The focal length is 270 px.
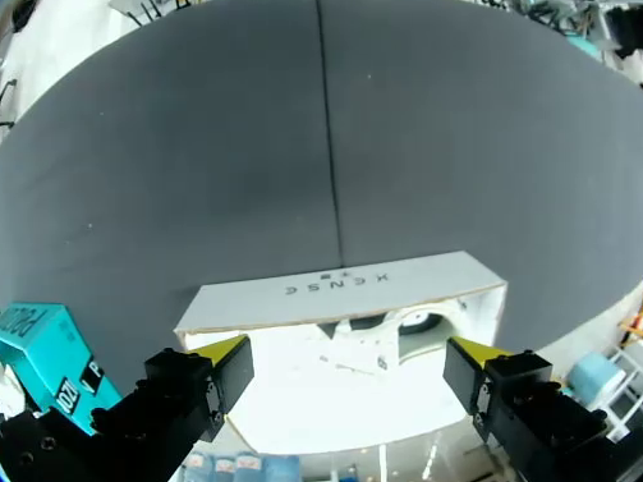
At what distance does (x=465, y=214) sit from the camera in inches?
12.95

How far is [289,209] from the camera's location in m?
0.318

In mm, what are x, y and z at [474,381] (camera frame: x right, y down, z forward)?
(50, 47, 70)

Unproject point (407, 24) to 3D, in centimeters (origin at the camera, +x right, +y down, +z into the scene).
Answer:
(9.7, -27.1, 24.4)

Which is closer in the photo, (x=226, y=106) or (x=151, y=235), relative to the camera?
(x=226, y=106)

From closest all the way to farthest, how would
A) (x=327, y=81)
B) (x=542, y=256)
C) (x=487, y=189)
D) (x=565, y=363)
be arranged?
1. (x=327, y=81)
2. (x=487, y=189)
3. (x=542, y=256)
4. (x=565, y=363)

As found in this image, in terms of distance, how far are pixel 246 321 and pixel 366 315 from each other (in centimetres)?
12.2

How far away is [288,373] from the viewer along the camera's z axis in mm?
281

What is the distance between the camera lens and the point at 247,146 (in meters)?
0.291

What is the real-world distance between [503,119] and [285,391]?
0.461m

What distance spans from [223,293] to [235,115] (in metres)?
0.215

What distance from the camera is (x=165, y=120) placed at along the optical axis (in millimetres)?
273

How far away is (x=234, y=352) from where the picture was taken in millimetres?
94

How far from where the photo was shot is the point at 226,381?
0.275 ft

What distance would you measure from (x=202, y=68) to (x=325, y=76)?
15.2cm

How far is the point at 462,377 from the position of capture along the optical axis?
0.264ft

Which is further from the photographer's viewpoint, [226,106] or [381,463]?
[381,463]

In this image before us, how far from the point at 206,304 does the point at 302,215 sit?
0.524 feet

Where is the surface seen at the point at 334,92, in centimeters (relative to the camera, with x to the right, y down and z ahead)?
(1.1, -16.9, 27.5)

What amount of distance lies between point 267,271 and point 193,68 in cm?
27.8

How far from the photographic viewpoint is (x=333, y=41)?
0.830 ft

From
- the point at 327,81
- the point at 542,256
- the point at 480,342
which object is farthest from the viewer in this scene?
the point at 542,256

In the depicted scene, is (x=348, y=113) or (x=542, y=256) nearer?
(x=348, y=113)
